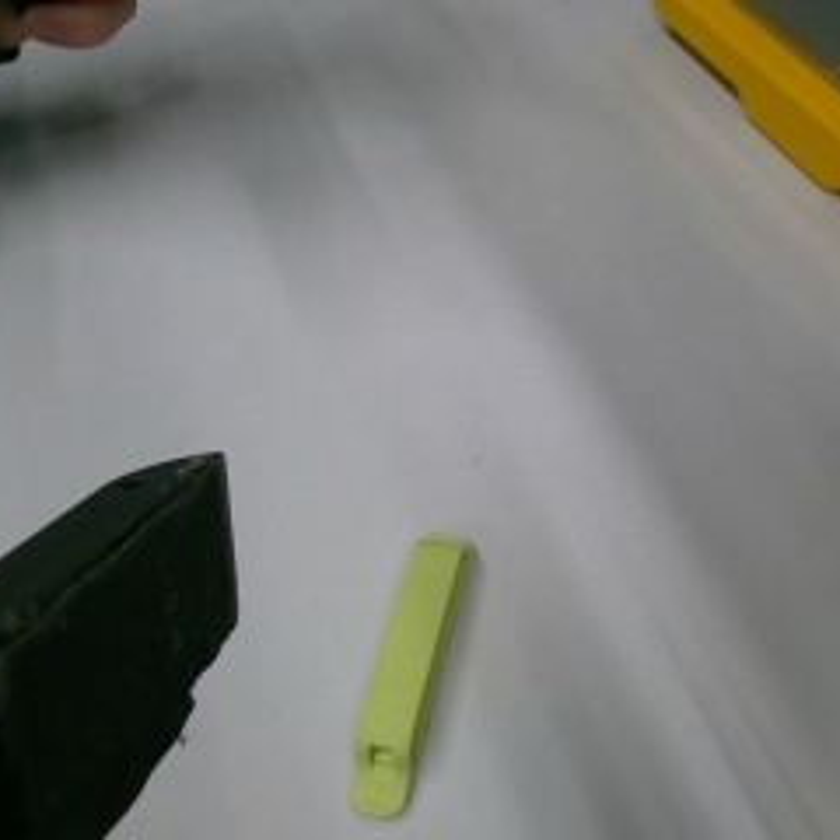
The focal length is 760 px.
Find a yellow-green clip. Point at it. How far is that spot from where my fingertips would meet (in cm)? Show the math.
Where the fingertips would meet: pixel (587, 478), depth ≈ 11.2 cm
Yellow-green clip: pixel (411, 670), depth ≈ 18.2 cm
Forward = object depth - fingertip depth = 18.2 - 11.2 = 7.0 cm
Right of the fingertips ≈ -3.6 cm
Down from the fingertips ≈ 5.1 cm
Distance = √(forward² + right² + down²) = √(7.0² + (-3.6)² + 5.1²) = 9.4 cm
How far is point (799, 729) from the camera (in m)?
0.174
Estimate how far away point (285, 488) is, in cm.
22.3
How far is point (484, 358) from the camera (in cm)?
24.0
